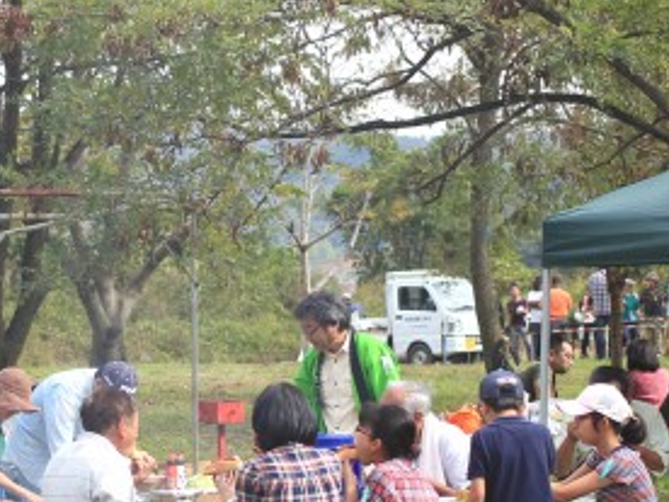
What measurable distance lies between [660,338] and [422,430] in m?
24.3

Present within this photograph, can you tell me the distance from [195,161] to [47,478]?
241 inches

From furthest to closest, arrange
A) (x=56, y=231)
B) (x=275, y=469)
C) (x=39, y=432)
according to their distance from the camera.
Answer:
(x=56, y=231), (x=39, y=432), (x=275, y=469)

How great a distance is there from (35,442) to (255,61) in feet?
11.2

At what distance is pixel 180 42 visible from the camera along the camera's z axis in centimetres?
1349

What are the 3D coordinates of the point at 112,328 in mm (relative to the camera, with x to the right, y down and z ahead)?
(-2137, 749, 19609)

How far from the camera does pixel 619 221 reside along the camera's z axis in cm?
983

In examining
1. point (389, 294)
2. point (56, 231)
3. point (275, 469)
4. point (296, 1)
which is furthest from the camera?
point (389, 294)

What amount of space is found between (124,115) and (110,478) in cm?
661

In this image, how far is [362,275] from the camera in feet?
169

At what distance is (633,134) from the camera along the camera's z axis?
16925 mm

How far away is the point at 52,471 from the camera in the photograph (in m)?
7.51

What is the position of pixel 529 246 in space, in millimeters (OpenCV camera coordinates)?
(1454, -36, 15441)

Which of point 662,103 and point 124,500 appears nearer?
point 124,500

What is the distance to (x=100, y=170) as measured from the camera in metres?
15.0

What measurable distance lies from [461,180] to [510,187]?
57cm

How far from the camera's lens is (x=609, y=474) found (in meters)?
8.40

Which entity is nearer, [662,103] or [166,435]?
[662,103]

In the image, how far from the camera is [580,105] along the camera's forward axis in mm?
14271

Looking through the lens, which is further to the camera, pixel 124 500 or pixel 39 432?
pixel 39 432

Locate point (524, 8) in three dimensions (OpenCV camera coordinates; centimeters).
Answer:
(119, -152, 1293)

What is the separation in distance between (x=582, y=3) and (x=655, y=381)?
257 cm

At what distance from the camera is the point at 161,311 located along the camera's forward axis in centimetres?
4238
